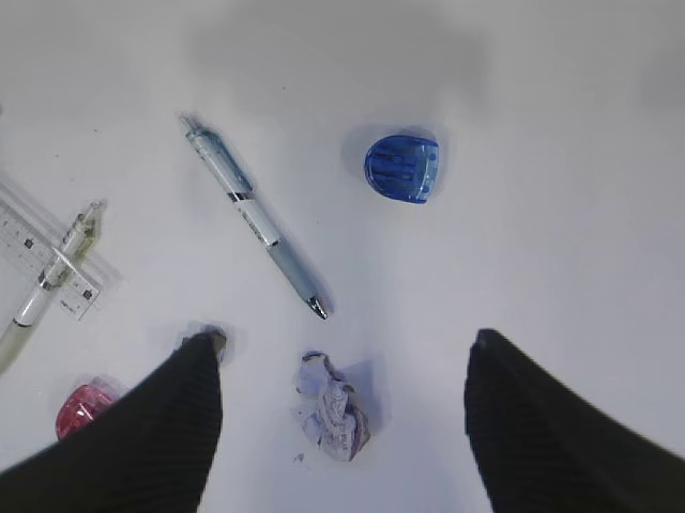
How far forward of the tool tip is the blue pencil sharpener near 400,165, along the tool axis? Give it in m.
0.184
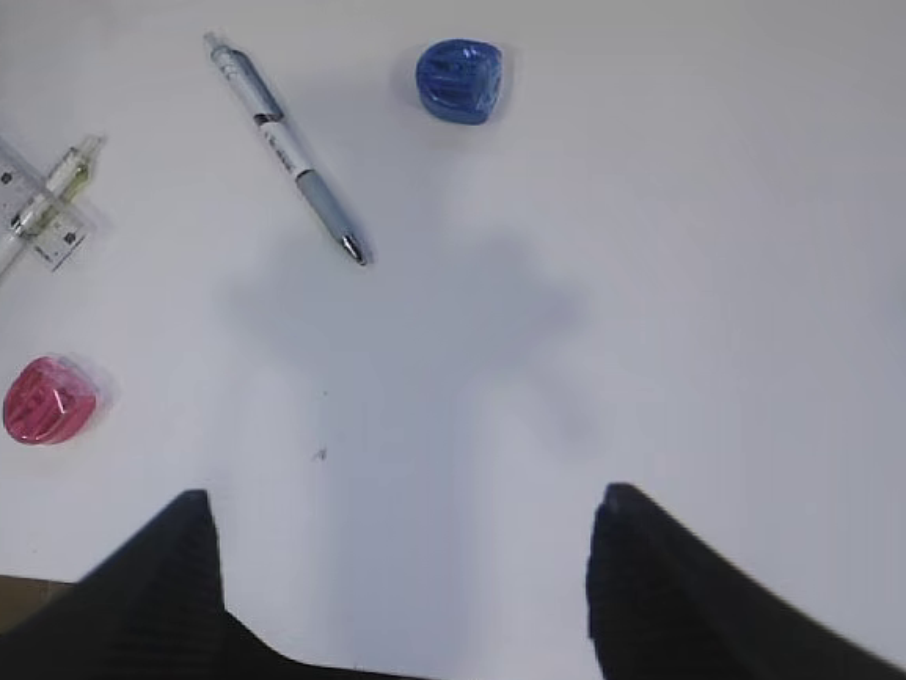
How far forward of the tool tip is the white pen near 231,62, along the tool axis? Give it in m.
0.325
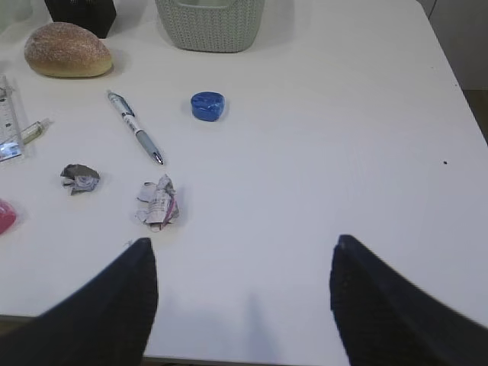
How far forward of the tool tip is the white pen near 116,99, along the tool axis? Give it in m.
0.373
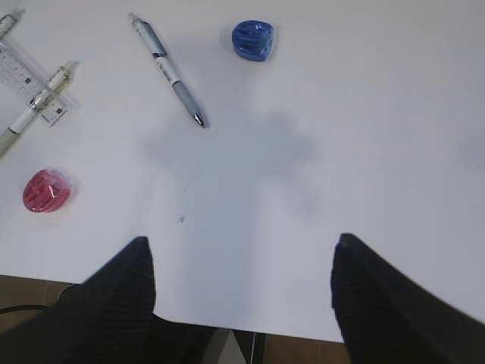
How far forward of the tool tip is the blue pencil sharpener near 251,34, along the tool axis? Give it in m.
0.298
